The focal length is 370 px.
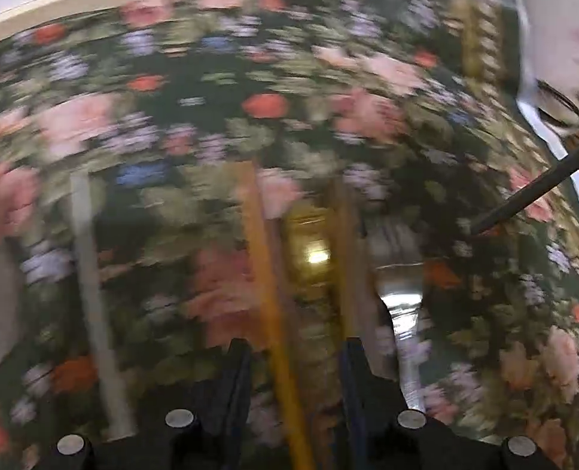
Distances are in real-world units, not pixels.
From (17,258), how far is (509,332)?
0.299 m

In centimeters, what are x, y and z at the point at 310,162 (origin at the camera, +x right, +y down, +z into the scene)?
(1.3, -4.5, 22.7)

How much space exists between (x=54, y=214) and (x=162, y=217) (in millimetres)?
66

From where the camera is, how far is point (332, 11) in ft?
0.984

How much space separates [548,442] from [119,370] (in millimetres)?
267

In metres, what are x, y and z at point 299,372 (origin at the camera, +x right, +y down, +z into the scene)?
(0.005, 0.067, 0.171)

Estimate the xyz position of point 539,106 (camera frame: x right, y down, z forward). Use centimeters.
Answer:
(27.8, -15.0, 32.6)

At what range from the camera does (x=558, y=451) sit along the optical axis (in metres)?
0.170

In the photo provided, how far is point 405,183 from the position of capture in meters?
0.230

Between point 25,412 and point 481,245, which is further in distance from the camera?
point 481,245

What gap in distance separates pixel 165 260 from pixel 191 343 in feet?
0.148

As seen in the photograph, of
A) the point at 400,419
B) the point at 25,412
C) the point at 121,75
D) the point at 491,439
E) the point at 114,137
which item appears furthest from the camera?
the point at 121,75

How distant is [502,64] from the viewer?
0.304m

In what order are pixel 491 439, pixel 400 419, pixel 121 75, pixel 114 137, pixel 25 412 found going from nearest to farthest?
pixel 400 419 → pixel 25 412 → pixel 491 439 → pixel 114 137 → pixel 121 75

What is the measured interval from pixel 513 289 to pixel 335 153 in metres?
0.152

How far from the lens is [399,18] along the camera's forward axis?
0.298 metres

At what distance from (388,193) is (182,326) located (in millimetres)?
144

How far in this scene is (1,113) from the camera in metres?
0.200

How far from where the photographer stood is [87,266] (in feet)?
0.562

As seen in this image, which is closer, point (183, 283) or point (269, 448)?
point (269, 448)

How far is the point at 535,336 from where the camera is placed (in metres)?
0.204

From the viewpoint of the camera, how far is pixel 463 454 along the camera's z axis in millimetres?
61

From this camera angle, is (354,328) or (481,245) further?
(481,245)
